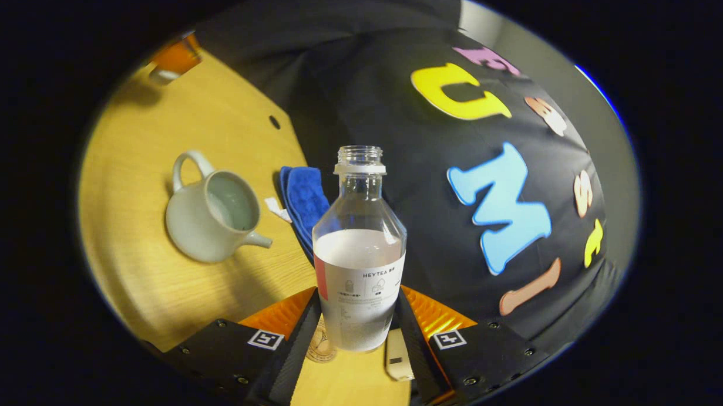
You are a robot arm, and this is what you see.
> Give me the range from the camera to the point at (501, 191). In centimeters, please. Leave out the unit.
44.9
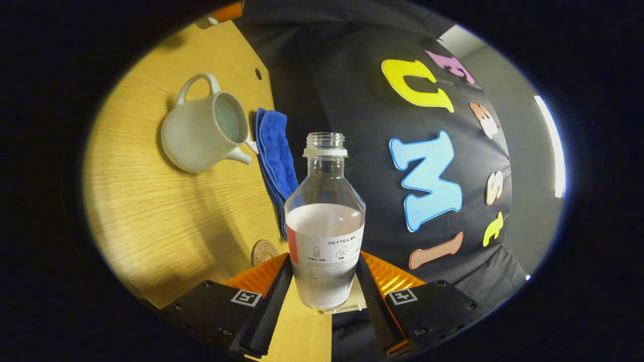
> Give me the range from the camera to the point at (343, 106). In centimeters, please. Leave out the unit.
49.9
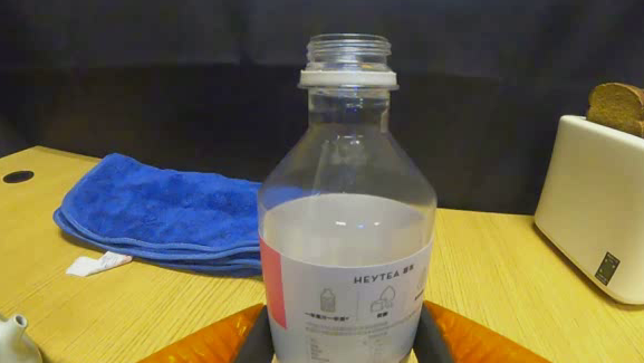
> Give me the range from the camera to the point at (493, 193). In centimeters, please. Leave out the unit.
42.0
